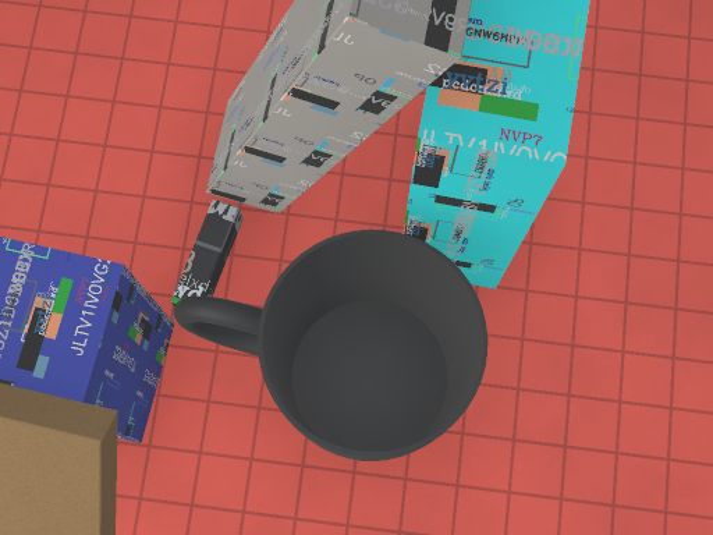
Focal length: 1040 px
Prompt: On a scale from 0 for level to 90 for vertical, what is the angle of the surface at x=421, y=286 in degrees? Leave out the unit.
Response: 86

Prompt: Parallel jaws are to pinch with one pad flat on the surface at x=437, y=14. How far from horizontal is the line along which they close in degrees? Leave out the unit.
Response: 70

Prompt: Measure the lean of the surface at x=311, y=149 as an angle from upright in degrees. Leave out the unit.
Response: 0

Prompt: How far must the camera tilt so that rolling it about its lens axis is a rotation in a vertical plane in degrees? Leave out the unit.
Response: 75

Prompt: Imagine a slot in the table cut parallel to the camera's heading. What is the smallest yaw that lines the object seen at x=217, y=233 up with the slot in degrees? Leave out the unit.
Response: 19

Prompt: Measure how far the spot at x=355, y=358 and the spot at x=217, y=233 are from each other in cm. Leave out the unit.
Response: 8

